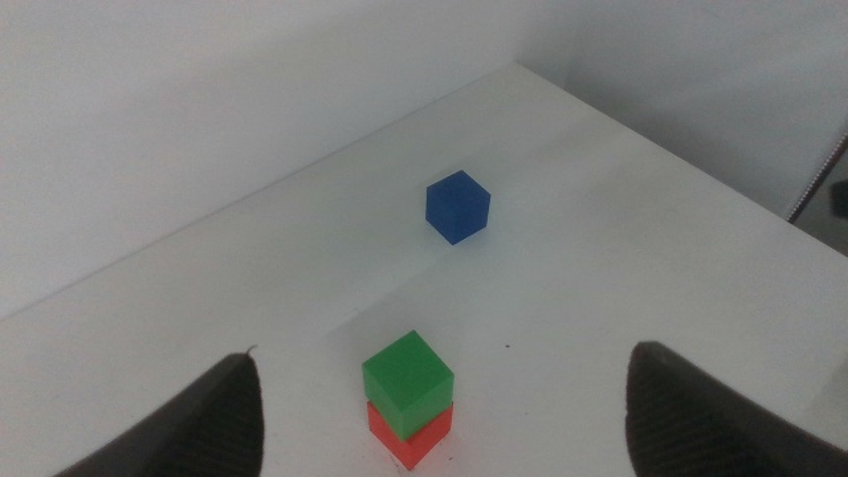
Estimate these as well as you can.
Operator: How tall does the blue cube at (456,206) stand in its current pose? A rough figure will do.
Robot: 0.05 meters.
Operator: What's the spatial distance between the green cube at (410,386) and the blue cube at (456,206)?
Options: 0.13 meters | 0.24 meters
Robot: 0.24 meters
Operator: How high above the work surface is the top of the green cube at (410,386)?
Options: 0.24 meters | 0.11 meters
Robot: 0.11 meters
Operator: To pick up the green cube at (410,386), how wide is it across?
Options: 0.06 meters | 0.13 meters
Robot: 0.06 meters
